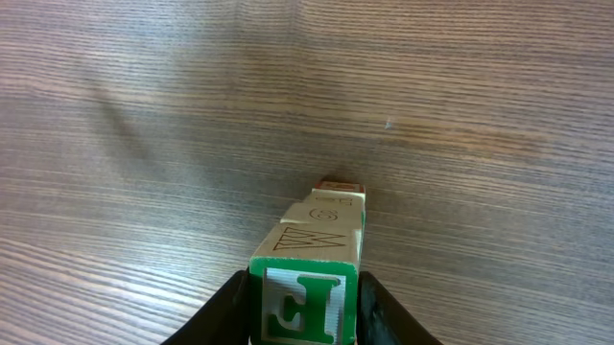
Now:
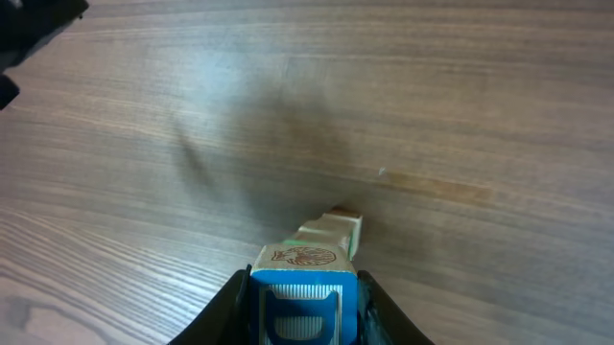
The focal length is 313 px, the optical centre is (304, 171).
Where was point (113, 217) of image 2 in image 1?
[16, 211]
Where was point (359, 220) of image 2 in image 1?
[363, 194]
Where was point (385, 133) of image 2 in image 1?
[393, 66]
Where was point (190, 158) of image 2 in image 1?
[114, 121]
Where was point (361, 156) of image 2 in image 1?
[359, 102]
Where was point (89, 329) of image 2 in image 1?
out of view
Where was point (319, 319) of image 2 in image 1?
moved
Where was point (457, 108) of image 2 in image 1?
[498, 22]
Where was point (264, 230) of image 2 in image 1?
[230, 215]
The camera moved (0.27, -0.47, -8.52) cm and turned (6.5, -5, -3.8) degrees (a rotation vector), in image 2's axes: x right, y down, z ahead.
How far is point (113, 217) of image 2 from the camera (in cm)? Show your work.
In image 1: (16, 211)
Lens distortion: small
With the camera's turn undone = (16, 211) rotated by (-6.5, 5, 3.8) degrees = (56, 226)
Disparity in x = 56 - 113 = -57 px
Pixels from centre = 56 - 304 = -248 px
Depth = (focal length * move right - pixels from centre * move ahead) / disparity = (313 * 0.27 - (-248) * (-8.52)) / (-57) = (84.51 - 2112.96) / (-57) = -2028.45 / (-57) = 35.6 cm
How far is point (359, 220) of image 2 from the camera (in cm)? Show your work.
In image 1: (363, 194)
Lens distortion: small
With the camera's turn undone = (363, 194) rotated by (-6.5, 5, 3.8) degrees = (390, 236)
Disparity in x = 390 - 359 = 31 px
Pixels from centre = 390 - 304 = 86 px
Depth = (focal length * move right - pixels from centre * move ahead) / disparity = (313 * 0.27 - 86 * (-8.52)) / 31 = (84.51 - (-732.72)) / 31 = 817.23 / 31 = 26.4 cm
